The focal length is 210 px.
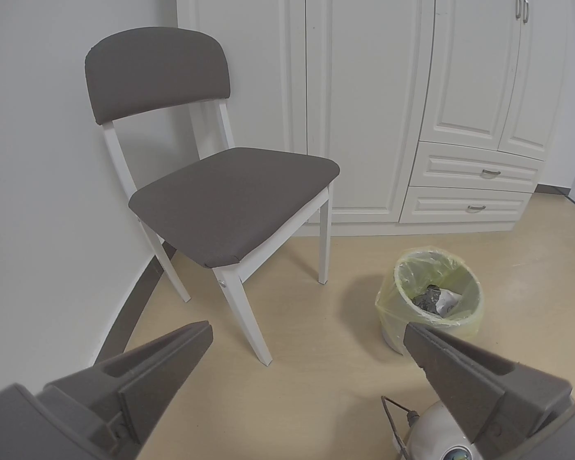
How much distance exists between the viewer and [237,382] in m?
0.497

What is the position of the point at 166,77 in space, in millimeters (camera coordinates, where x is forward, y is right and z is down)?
(406, -299, -359)

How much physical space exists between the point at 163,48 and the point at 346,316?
0.896m

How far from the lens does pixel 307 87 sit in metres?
0.572

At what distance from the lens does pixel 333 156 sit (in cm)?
71.2

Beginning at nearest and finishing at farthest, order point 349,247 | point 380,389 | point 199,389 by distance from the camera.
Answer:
1. point 380,389
2. point 199,389
3. point 349,247

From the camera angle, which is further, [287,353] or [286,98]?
[286,98]

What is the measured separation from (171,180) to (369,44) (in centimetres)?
66.9

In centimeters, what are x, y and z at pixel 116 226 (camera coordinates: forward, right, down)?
(59.4, -55.8, -0.7)

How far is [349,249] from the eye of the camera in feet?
2.873

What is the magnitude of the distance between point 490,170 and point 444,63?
0.501 metres

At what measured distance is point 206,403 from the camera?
45.1 cm

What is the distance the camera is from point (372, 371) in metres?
0.486

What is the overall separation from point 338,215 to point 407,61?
61.6 cm

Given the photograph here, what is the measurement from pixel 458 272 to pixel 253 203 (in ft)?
1.772

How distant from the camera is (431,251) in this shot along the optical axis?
1.629 feet

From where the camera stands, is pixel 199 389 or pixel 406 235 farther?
pixel 406 235

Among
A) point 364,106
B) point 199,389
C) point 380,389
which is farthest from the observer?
point 364,106

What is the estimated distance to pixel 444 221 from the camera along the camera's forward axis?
83.8 centimetres

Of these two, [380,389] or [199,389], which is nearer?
[380,389]

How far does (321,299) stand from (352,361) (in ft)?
0.743

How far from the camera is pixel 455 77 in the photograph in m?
0.475

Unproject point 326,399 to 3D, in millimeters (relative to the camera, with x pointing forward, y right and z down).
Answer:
(447, 88, 429)
